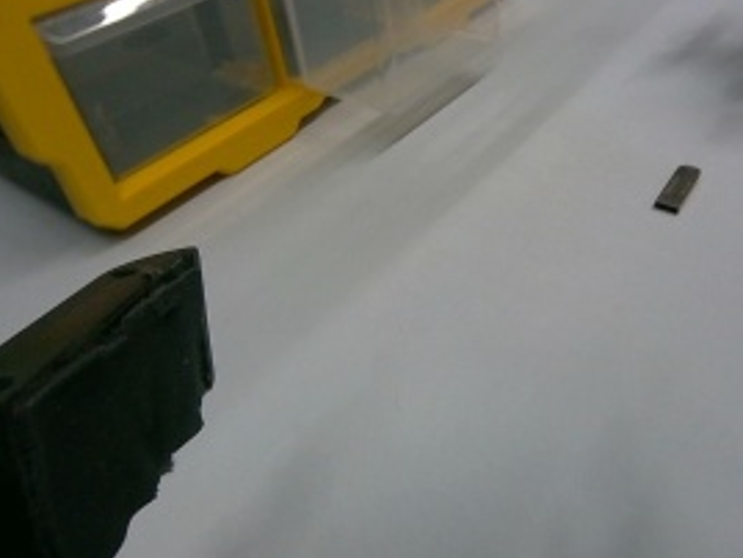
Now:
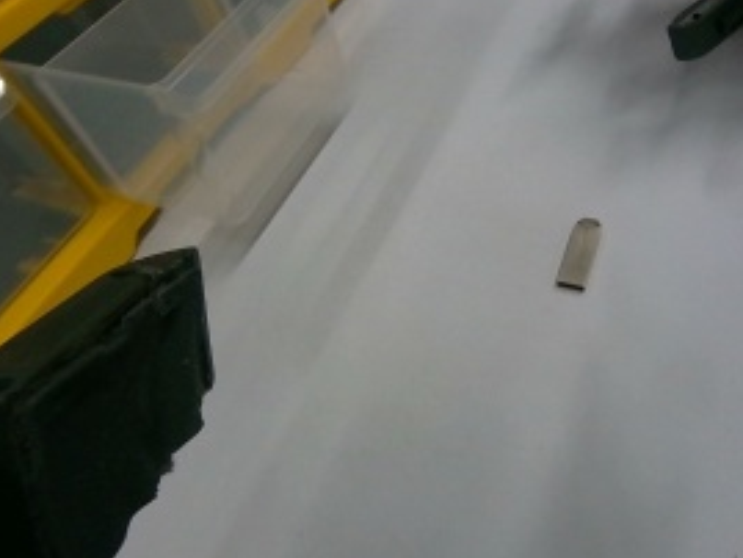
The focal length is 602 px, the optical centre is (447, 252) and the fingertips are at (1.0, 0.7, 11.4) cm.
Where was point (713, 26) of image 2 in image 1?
out of view
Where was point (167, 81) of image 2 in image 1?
out of view
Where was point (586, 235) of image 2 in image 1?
[686, 175]
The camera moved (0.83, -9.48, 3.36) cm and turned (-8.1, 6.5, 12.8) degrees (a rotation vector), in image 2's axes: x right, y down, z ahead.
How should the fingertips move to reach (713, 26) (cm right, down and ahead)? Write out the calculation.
Match in image 1: out of view, so can't triangulate
Depth ≈ 25.2 cm
Right of the camera = (x - centre x) × depth / focal length = (713 - 447) × 25.2 / 602 = 11.1 cm
Down from the camera = (y - centre y) × depth / focal length = (26 - 252) × 25.2 / 602 = -9.5 cm
Offset = (right, down, depth) - fingertips = (11.1, -9.5, 25.2) - (1.0, 0.7, 11.4) = (10.1, -10.2, 13.8) cm
Between the fingers? no
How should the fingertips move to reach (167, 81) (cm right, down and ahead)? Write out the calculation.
Match in image 1: out of view, so can't triangulate
Depth ≈ 21.6 cm
Right of the camera ≈ -10.2 cm
Down from the camera ≈ -6.2 cm
Offset = (right, down, depth) - fingertips = (-10.2, -6.2, 21.6) - (1.0, 0.7, 11.4) = (-11.2, -6.9, 10.2) cm
Between the fingers? no
